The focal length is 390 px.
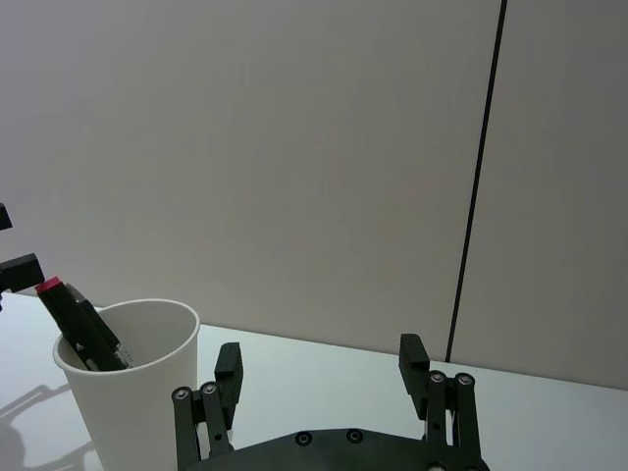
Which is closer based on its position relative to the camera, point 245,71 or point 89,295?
point 245,71

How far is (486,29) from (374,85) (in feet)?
0.309

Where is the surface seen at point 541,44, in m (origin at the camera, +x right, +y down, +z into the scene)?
(0.175, -0.145, 0.291)

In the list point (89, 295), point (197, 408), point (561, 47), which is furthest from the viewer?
point (89, 295)

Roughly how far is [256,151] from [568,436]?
1.256 feet

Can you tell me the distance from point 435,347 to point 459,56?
283 millimetres

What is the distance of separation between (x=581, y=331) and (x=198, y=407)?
374 mm

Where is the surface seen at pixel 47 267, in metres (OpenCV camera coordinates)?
(-0.356, 0.043, 0.517)

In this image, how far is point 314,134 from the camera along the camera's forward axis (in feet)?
1.195

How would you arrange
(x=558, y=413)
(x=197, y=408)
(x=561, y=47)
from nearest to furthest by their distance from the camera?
(x=197, y=408), (x=561, y=47), (x=558, y=413)

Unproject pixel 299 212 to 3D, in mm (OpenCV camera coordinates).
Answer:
(-12, -24, 397)

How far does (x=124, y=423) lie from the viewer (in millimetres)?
234

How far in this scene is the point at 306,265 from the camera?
0.417 meters

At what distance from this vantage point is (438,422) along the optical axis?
12.6 cm

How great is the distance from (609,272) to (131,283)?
516 mm

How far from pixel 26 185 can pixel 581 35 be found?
23.45 inches

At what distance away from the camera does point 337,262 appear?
40.6 centimetres

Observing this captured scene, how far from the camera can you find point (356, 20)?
319 millimetres

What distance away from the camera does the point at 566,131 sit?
0.307 metres

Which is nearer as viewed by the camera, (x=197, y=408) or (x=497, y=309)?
(x=197, y=408)

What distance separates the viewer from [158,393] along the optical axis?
0.233 metres

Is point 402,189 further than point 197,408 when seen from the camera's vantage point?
Yes

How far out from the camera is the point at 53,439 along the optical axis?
1.059 ft
